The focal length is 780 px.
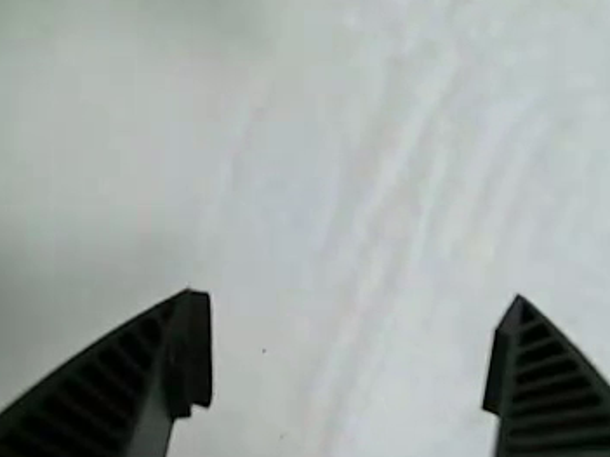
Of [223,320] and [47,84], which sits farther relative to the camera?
[223,320]

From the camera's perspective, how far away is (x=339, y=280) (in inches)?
7.56

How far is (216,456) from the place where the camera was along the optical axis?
211mm

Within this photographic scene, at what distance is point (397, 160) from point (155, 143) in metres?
0.06

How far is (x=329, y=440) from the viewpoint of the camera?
211mm

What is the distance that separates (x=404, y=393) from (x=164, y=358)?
0.11 meters

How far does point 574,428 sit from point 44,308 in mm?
134

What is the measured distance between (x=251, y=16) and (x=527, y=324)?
0.285 feet

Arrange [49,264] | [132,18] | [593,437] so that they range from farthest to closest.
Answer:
1. [49,264]
2. [132,18]
3. [593,437]

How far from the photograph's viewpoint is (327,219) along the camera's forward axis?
185mm

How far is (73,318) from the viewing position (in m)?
0.19

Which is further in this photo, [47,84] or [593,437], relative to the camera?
[47,84]

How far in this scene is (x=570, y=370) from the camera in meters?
0.11

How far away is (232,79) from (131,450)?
95 millimetres

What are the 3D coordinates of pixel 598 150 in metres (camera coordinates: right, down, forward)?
(0.066, -0.018, 0.182)

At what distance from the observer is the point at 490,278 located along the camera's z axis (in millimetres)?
194

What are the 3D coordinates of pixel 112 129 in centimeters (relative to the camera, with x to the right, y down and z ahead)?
(-4.3, -2.2, 17.3)

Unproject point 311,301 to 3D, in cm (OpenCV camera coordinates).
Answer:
(0.2, 1.8, 19.4)

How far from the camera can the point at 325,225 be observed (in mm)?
186

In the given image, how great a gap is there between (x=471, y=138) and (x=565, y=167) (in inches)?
0.91

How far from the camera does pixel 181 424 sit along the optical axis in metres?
0.21

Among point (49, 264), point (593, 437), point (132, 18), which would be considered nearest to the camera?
point (593, 437)

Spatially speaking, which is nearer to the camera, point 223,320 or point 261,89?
point 261,89
